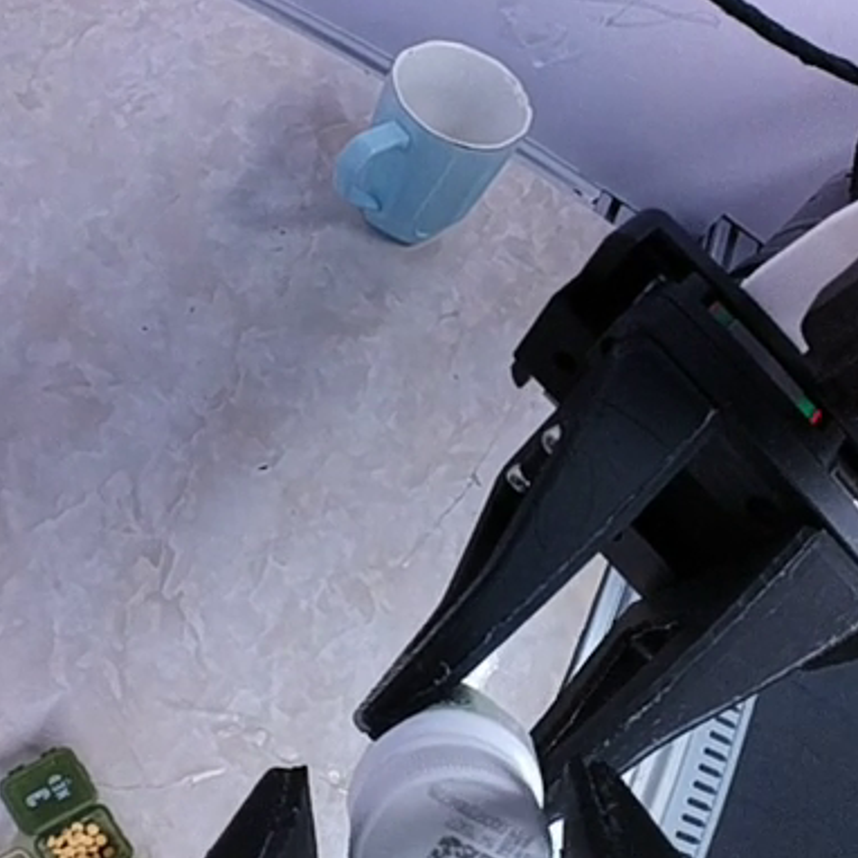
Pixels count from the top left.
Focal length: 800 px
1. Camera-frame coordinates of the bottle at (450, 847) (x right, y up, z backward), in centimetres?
0.3, -5.3, -8.6
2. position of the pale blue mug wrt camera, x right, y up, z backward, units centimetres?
1.8, 18.4, -43.9
